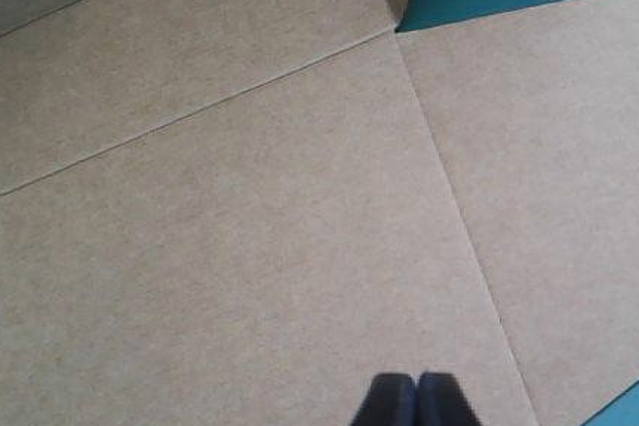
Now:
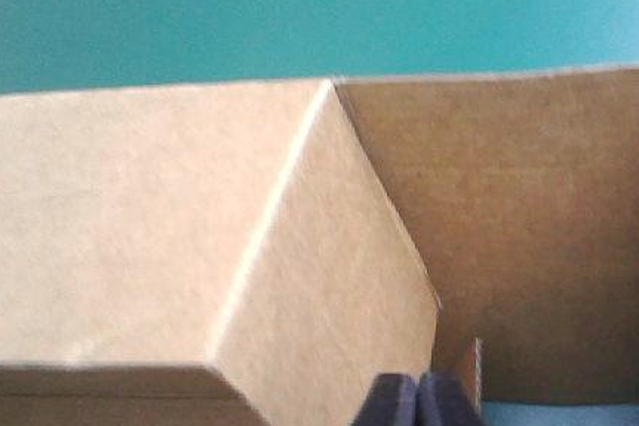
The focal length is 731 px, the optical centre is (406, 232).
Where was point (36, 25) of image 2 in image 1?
out of view
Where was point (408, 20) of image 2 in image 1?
out of view
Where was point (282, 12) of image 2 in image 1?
out of view
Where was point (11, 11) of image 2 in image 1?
out of view
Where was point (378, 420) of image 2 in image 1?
on the gripper
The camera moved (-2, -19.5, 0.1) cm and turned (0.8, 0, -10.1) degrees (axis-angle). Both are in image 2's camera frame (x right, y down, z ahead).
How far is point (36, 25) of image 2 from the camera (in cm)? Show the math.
Match in image 1: out of view, so can't triangulate
Estimated depth: about 51.2 cm
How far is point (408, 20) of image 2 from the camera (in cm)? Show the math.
Match in image 1: out of view, so can't triangulate
Estimated depth: about 45.2 cm
